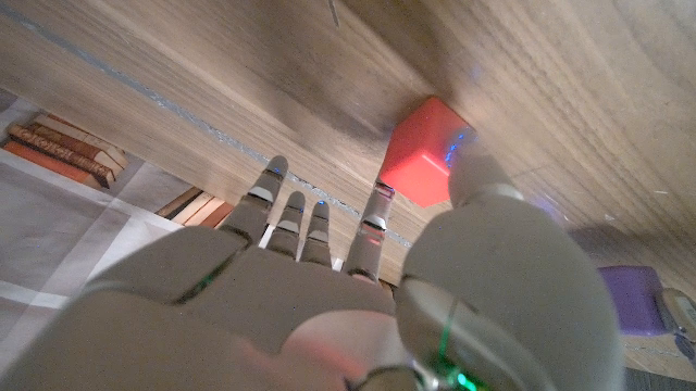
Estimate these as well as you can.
Query: Is the spot at (629, 278) or the red block at (427, 154) the nearer one?
Result: red block at (427, 154)
Query: Is the spot at (340, 148) or the spot at (376, 34) the nearer one?
Result: spot at (376, 34)
Query: Is the spot at (121, 58) or the spot at (102, 117) the nearer one?
Result: spot at (121, 58)
Query: Is the spot at (194, 43) or the spot at (322, 193) the nearer one?
Result: spot at (194, 43)
